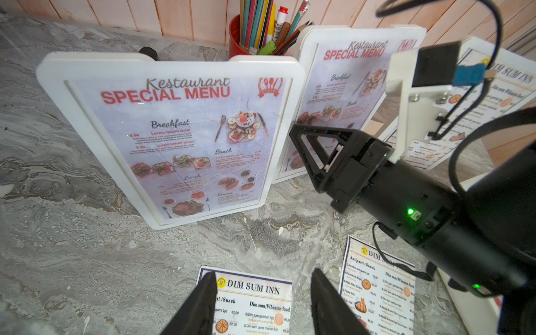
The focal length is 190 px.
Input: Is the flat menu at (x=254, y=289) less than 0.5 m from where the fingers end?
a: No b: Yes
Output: b
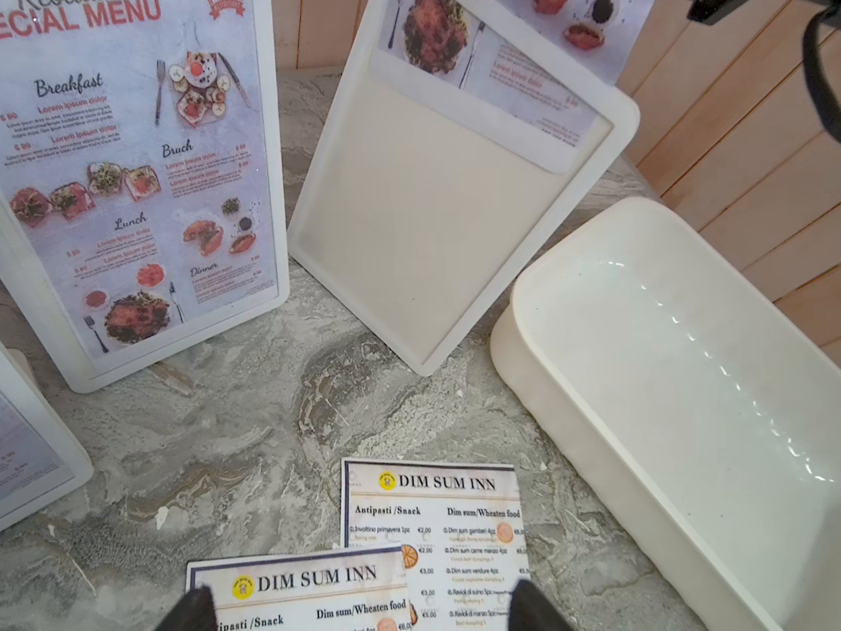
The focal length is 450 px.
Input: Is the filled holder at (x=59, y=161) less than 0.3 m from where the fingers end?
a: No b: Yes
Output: b
